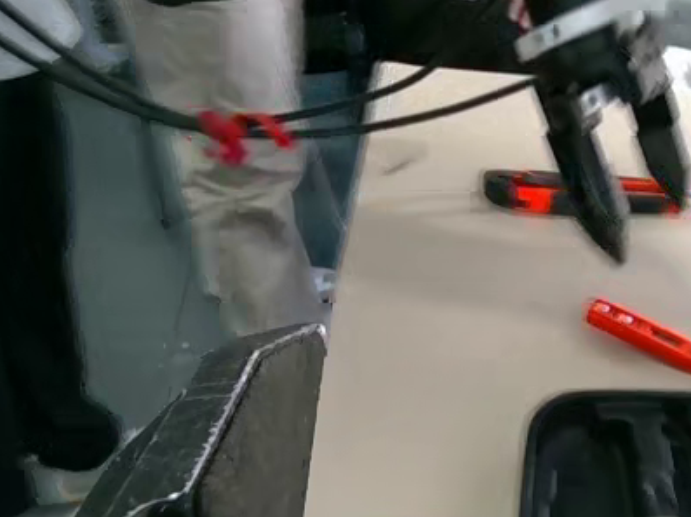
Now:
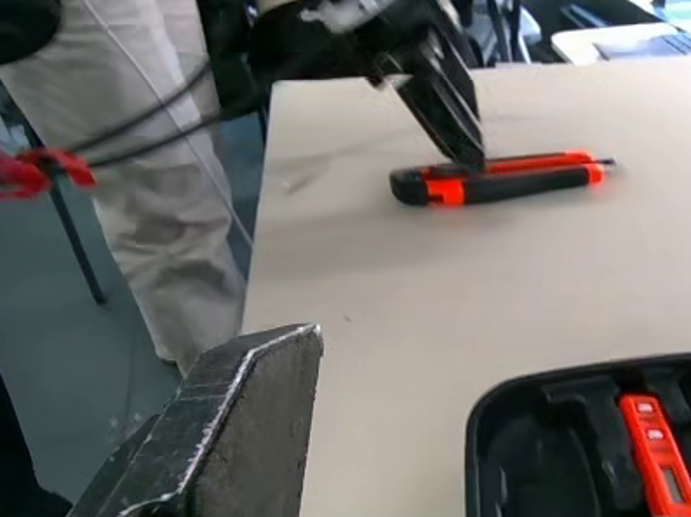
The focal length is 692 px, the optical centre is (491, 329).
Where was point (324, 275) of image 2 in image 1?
[408, 260]
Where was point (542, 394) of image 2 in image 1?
[595, 410]
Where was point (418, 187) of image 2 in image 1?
[508, 190]
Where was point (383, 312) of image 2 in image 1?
[459, 305]
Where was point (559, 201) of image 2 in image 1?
[635, 225]
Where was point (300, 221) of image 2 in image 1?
[390, 204]
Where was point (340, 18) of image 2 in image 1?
moved
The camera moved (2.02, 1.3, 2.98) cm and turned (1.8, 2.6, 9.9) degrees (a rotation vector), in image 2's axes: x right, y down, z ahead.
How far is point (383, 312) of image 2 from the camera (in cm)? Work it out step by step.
In image 1: (459, 305)
Lens distortion: small
Without the rotation = (459, 305) rotated by (-1.8, -2.6, -9.9) degrees = (426, 335)
Disparity in x = 426 - 383 = 43 px
Pixels from centre = 426 - 491 = -65 px
Depth = (focal length * move right - pixels from centre * move ahead) / disparity = (692 * 2.02 - (-65) * 2.98) / 43 = (1397.84 - (-193.7)) / 43 = 1591.54 / 43 = 37.0 cm
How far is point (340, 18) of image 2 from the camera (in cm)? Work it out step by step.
In image 1: it moved, so can't triangulate
Estimated depth ≈ 34.8 cm
